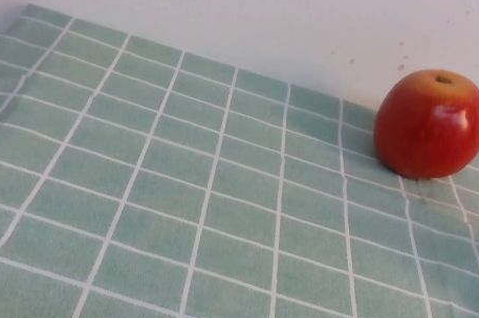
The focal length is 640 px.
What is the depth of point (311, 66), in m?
0.550
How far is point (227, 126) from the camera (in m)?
0.474
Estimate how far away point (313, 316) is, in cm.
33.9
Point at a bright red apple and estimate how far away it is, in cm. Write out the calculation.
Position in the image: (430, 123)
Edge pixels: (430, 70), (430, 178)
Span in pixels = 178 - 70 = 108 px
Real span ~ 7.8 cm
Distance = focal length * real span / span in pixels = 640 * 7.8 / 108 = 46.2 cm
